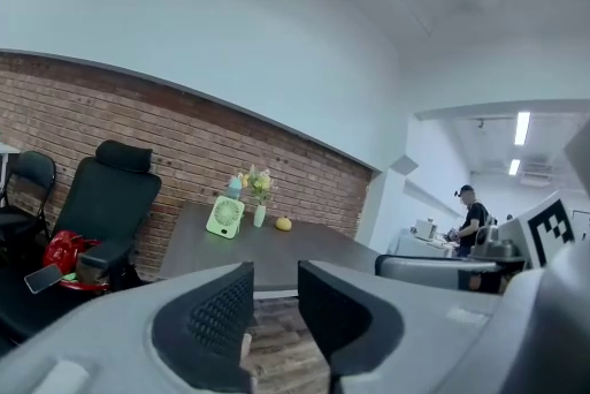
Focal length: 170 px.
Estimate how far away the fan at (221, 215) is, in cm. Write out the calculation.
True size ≈ 13.6 cm
Endpoints: (211, 212), (240, 221)
Size in the image = √((240 − 211)² + (221 − 212)²) = 30 px
Distance from the camera = focal length × true size ÷ size in the image = 170 × 13.6 ÷ 30 = 77.1 cm
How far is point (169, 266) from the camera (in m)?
0.385
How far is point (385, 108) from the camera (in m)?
1.683
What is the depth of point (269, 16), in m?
1.030
